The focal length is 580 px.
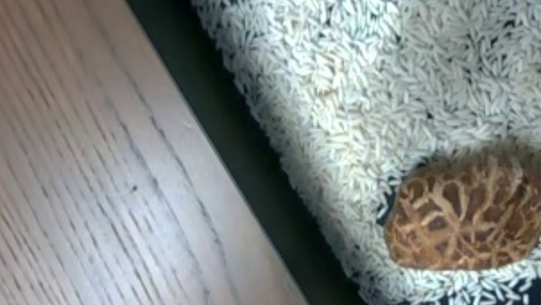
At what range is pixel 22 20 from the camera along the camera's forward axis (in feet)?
0.79

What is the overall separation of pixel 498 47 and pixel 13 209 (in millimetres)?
209

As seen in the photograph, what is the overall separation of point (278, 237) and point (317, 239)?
0.054ft

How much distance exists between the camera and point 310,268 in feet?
0.77

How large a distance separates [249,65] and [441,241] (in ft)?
0.32

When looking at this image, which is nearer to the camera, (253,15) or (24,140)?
(253,15)

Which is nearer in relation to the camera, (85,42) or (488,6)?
(488,6)

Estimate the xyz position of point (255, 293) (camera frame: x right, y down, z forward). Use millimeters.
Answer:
(-6, 60, 247)

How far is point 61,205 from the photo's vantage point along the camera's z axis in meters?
0.25

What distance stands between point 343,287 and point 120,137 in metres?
0.11

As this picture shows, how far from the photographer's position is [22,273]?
0.856 feet

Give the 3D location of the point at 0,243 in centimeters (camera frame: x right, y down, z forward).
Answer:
(-11.6, 3.9, 26.0)

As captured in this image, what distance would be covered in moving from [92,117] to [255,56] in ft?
0.24

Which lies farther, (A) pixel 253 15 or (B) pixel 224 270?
(B) pixel 224 270

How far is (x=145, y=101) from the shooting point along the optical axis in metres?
0.24

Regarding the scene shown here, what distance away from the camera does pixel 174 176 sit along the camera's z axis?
0.797ft

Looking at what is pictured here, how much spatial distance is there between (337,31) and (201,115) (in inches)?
2.40

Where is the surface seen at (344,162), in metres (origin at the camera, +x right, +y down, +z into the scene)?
(0.030, 0.004, 0.228)

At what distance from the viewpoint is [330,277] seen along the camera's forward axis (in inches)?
9.27

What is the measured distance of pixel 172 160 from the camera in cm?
24.2

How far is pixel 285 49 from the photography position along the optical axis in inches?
8.83
